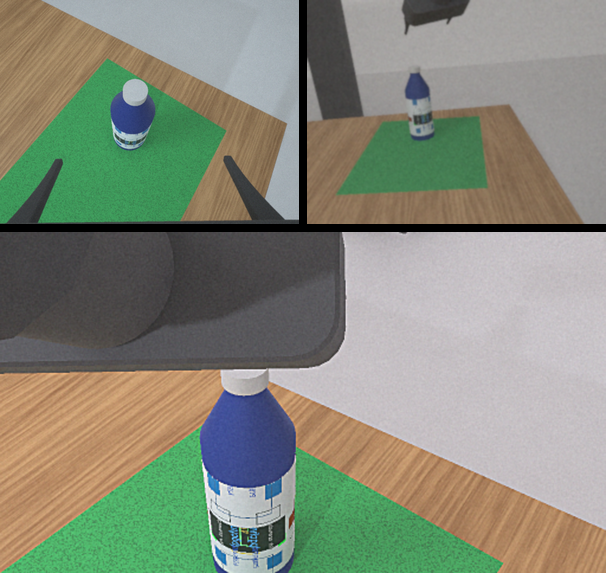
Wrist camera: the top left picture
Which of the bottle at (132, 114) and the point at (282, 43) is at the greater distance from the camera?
The point at (282, 43).
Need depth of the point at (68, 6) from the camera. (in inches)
61.8 inches.
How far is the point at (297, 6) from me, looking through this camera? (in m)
1.832 metres.
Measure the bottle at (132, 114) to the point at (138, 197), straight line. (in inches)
7.4 inches.
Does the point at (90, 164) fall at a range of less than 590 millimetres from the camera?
Yes.
